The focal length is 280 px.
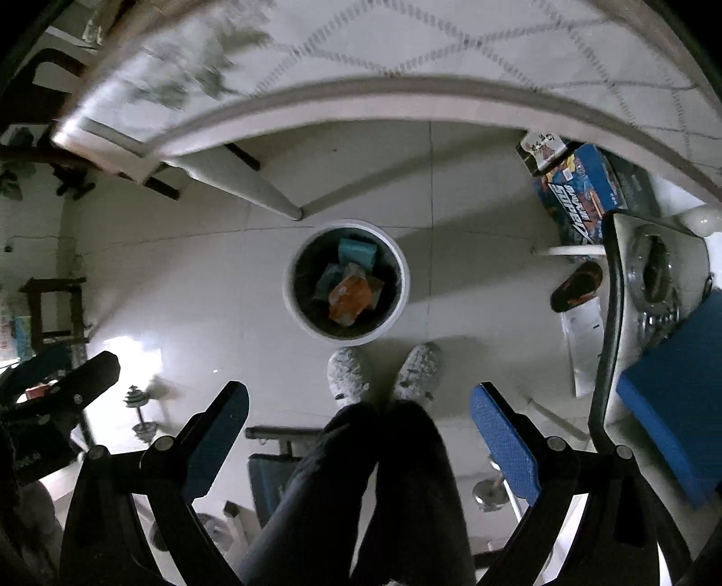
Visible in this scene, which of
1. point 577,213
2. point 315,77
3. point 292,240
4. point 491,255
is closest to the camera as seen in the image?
point 315,77

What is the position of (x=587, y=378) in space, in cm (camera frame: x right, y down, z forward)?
(77.6, 24.6, 69.7)

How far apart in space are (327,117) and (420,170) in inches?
26.12

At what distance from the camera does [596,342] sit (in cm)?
68.5

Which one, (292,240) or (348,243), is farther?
(292,240)

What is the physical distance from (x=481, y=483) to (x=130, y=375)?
5.290ft

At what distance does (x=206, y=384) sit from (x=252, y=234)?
0.587 meters

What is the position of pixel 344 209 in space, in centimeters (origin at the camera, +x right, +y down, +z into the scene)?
(-4.7, -29.0, 80.8)

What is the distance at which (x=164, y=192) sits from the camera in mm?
828

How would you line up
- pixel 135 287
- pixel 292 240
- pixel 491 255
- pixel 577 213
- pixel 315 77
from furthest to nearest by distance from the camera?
pixel 135 287 > pixel 292 240 > pixel 491 255 > pixel 577 213 > pixel 315 77

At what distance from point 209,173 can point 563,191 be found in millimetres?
836

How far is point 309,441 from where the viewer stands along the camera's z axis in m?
0.848

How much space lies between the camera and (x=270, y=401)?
2.902 ft

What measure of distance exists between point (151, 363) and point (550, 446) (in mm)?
1362

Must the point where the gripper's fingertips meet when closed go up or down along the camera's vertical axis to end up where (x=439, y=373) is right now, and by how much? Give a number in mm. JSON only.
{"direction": "down", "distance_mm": 151}

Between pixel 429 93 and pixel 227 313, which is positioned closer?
pixel 429 93

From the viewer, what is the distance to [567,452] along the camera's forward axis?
2.43 inches

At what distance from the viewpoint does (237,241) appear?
2.856 ft

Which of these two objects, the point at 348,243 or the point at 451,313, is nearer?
the point at 348,243

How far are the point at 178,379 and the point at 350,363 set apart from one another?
76.0 centimetres

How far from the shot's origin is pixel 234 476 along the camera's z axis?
0.934 meters

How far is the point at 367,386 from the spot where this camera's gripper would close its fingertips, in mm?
637

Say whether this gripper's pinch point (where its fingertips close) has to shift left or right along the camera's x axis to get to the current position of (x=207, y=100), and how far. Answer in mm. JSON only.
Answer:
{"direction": "left", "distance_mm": 123}

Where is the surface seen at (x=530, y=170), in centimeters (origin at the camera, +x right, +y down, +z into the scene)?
(54.2, -43.1, 69.2)

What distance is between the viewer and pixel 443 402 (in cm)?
79.4

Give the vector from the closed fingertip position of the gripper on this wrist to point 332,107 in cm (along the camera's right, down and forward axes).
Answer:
(-2.3, -19.1, 4.8)

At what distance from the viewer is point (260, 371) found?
0.883 meters
